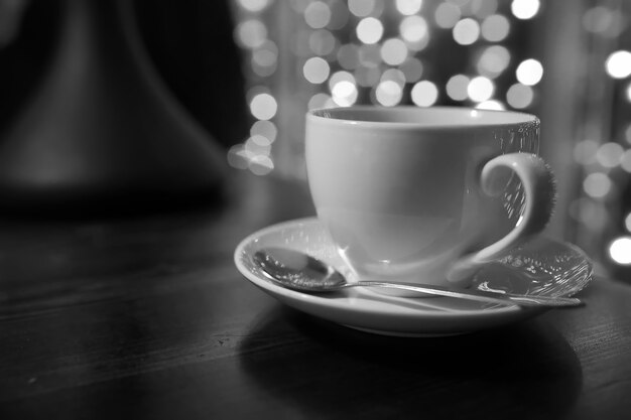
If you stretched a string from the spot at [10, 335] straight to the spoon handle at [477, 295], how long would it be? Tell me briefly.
17.6 cm
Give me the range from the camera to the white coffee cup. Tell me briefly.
36.9 cm.
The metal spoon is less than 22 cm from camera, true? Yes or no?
no
